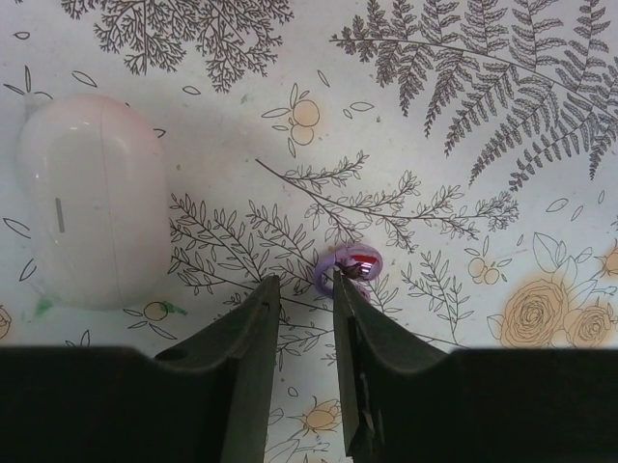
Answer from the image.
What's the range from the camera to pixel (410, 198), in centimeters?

16cm

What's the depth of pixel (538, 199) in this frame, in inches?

7in

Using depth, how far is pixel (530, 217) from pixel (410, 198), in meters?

0.06m

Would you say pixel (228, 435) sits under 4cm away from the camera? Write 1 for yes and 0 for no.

0

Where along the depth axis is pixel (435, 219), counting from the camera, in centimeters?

16cm

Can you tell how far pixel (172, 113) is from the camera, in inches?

5in

